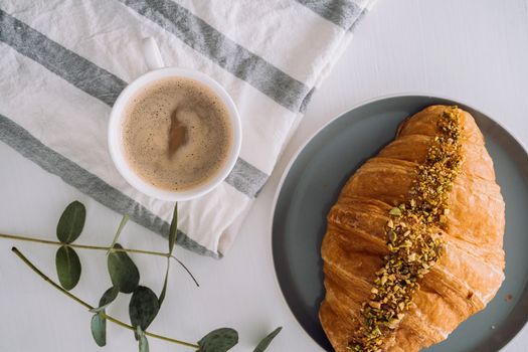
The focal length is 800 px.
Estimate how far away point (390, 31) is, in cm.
60.5
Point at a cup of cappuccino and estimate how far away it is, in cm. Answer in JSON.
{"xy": [173, 132], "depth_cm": 55.9}
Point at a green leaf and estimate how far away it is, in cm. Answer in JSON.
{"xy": [173, 229], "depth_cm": 54.3}
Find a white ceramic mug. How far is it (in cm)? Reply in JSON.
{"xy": [119, 119], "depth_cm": 54.5}
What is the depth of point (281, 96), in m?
0.583
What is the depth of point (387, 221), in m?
0.521
